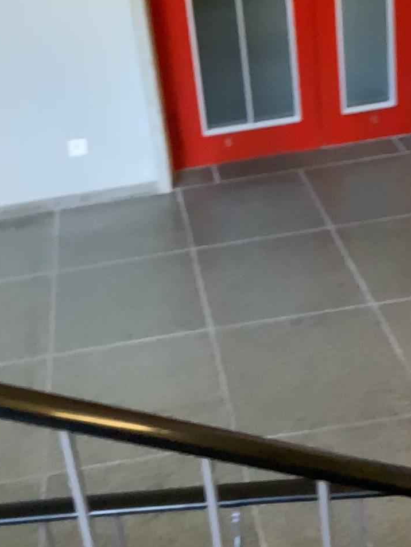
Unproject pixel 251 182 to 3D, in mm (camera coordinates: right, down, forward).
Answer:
(249, -490, 4982)

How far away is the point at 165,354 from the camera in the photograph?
3722mm

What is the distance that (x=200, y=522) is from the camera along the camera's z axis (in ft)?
9.36

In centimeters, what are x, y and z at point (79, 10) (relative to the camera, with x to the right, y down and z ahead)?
(-63, -132, 450)

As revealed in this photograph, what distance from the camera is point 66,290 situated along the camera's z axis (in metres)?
4.23

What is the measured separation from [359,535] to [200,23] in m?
2.92

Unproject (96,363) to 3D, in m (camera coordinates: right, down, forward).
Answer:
(-0.43, 0.35, 3.71)

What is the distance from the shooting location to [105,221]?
479cm

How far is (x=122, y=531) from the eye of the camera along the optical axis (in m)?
2.84

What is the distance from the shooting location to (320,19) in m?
4.85

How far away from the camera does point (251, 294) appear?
4048 millimetres

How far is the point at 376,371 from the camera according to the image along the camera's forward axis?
11.5 feet

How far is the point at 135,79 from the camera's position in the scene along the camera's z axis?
4.75 m
